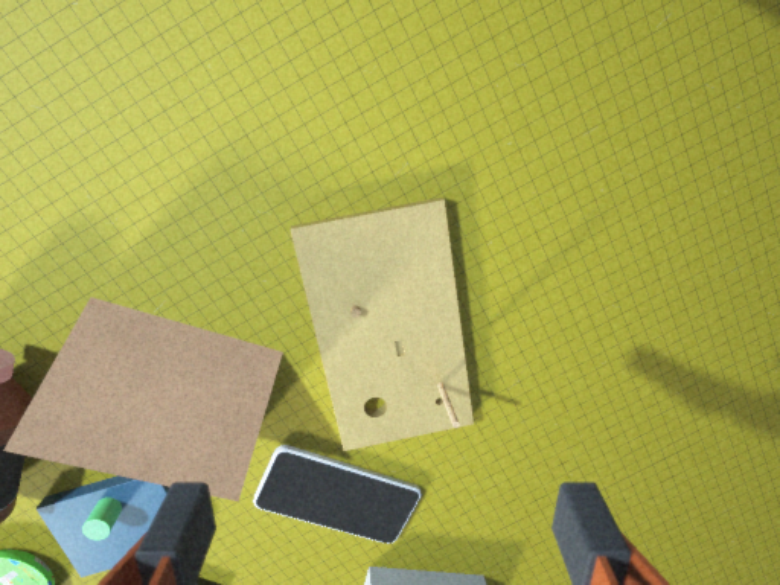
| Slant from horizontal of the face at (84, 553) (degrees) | 0 |
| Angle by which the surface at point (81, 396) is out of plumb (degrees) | 41 |
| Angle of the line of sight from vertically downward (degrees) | 20 |
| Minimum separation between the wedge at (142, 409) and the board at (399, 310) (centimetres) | 3.1 |
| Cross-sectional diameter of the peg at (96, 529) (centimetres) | 2.1 |
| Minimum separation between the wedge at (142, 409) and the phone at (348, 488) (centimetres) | 2.7 |
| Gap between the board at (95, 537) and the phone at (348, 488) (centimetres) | 6.2 |
